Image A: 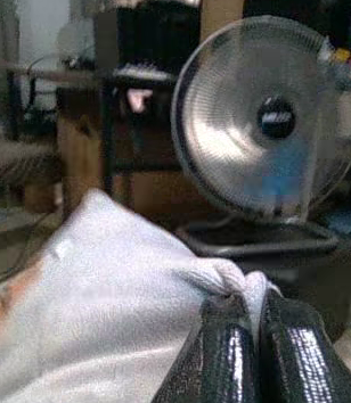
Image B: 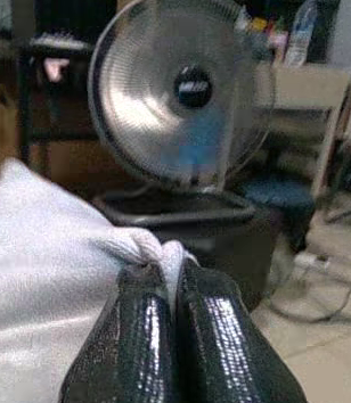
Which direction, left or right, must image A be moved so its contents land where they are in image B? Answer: left
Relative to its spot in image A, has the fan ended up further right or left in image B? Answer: left
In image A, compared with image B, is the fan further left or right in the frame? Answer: right
